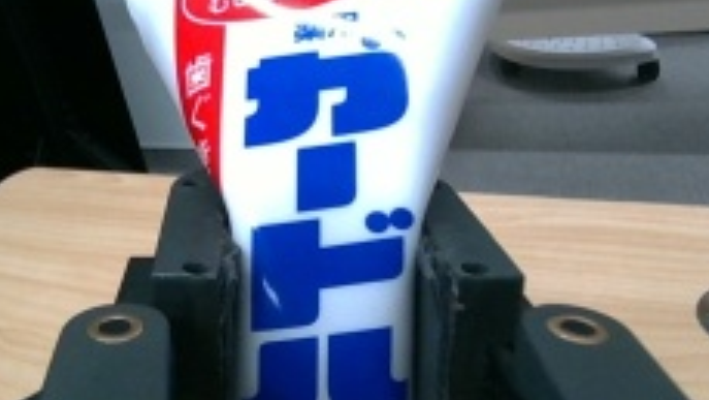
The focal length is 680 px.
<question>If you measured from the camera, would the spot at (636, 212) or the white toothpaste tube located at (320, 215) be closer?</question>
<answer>The white toothpaste tube located at (320, 215)</answer>
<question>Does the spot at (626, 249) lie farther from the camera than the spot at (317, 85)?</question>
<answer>Yes</answer>
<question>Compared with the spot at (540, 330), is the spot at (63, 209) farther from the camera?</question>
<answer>Yes</answer>
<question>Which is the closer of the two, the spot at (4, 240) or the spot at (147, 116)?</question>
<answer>The spot at (4, 240)</answer>
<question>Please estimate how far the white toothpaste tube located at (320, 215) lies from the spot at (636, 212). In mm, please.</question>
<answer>~346 millimetres</answer>
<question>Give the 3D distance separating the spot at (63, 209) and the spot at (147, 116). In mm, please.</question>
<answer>~1157 millimetres</answer>
